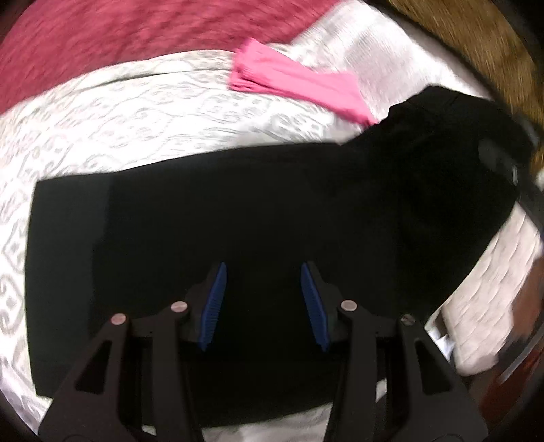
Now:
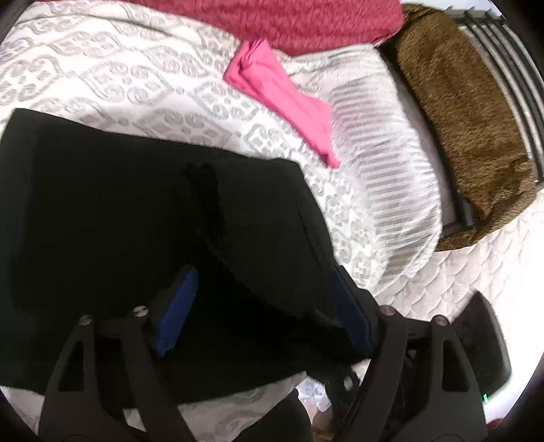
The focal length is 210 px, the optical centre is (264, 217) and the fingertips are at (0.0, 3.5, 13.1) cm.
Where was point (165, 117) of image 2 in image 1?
[175, 142]
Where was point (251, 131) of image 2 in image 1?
[270, 123]
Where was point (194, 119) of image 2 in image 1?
[206, 133]
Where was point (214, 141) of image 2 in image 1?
[232, 144]
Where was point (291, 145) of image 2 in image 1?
[323, 122]
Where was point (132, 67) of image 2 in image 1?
[131, 113]
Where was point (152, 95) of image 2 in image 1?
[156, 128]
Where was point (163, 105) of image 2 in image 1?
[169, 132]
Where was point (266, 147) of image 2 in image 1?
[294, 133]
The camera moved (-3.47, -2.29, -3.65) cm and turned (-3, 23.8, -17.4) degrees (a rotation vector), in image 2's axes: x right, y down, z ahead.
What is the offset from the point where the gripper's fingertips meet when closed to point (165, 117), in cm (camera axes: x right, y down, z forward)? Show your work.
Match in image 1: (175, 142)
Lens distortion: too large to triangulate
Depth ≈ 18.2 cm
Right of the camera ≈ -10.3 cm
Down from the camera ≈ -10.3 cm
From the fingertips = (right, down, depth) − fingertips = (-10.3, -10.3, 18.2) − (0.0, 3.5, 13.1) = (-10.3, -13.8, 5.1) cm
Would the fingertips close on that exact spot? no
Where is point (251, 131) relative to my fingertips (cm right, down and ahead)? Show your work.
Match in image 1: (270, 123)
Lens distortion: too large to triangulate
Depth ≈ 26.7 cm
Right of the camera ≈ -1.8 cm
Down from the camera ≈ -11.7 cm
From the fingertips = (right, down, depth) − fingertips = (-1.8, -11.7, 26.7) − (0.0, 3.5, 13.1) = (-1.8, -15.2, 13.6) cm
Would the fingertips close on that exact spot? no
